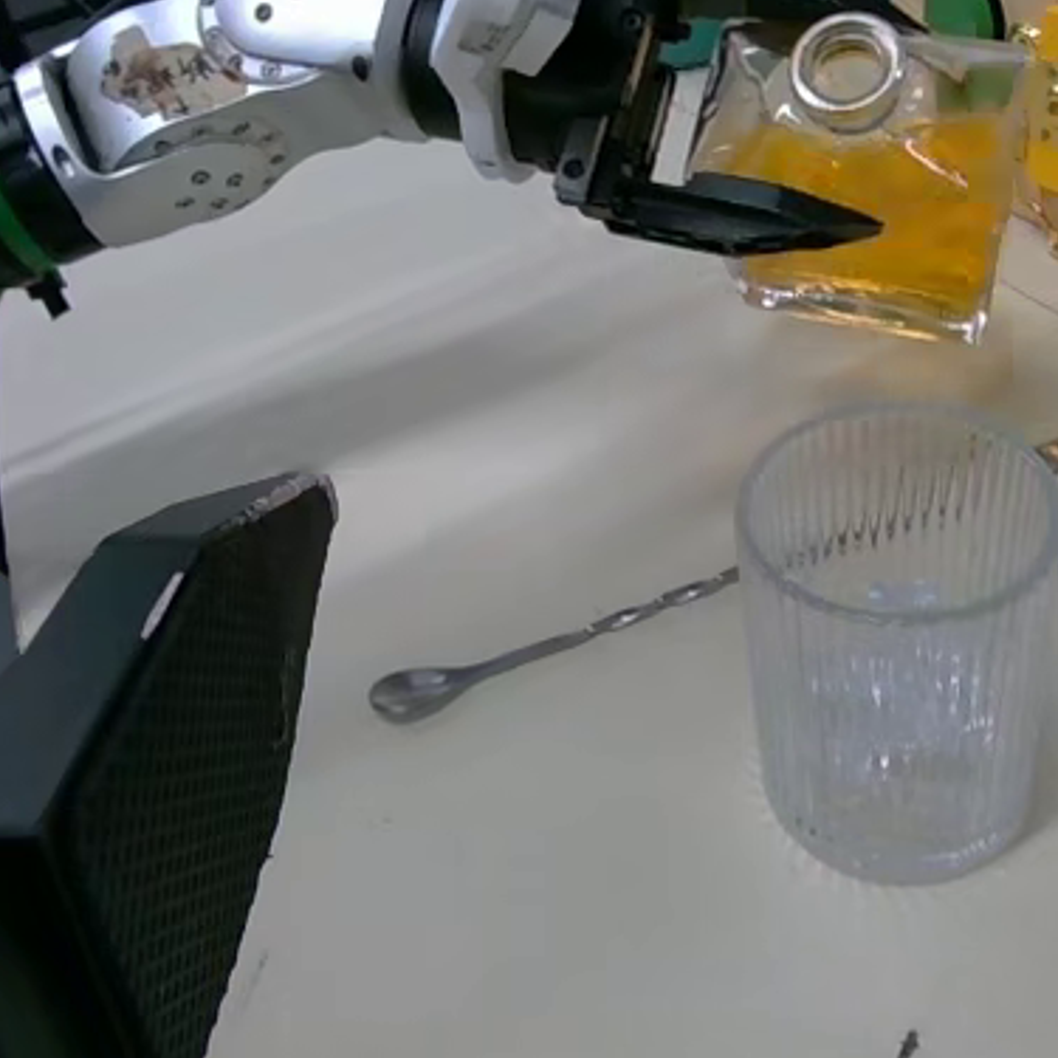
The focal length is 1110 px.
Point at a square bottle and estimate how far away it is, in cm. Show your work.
Position in the image: (873, 176)
Opposite edges: (694, 136), (1009, 199)
Apparent span = sqrt((1009 - 694)**2 + (199 - 136)**2) = 321 px
Actual span ~ 9.3 cm
Depth = focal length * actual span / apparent span = 1110 * 9.3 / 321 = 32.2 cm
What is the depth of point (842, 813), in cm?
25.3
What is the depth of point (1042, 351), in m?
0.41
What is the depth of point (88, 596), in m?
0.07
